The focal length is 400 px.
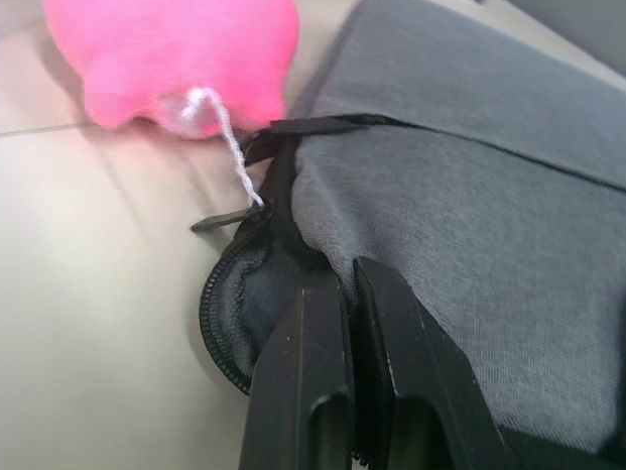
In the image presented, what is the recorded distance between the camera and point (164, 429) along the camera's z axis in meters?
0.092

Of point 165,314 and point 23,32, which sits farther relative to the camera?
point 23,32

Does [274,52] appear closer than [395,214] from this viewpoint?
No

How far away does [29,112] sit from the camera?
142 mm

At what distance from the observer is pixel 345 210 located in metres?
0.108

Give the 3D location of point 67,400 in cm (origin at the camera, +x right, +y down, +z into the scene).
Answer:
(-5.7, 3.8, 9.0)

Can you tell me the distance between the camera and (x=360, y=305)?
77 millimetres

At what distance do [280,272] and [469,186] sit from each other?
6.4cm

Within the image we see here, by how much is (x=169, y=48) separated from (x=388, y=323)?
12.4cm

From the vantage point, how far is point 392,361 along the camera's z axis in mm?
61

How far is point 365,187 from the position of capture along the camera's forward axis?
114 millimetres

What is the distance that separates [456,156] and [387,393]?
94mm

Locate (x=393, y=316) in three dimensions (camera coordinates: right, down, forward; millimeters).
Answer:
(14, 14, 69)

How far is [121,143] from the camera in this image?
0.149m

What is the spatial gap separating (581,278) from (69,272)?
0.148 meters

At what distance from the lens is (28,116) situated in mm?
141
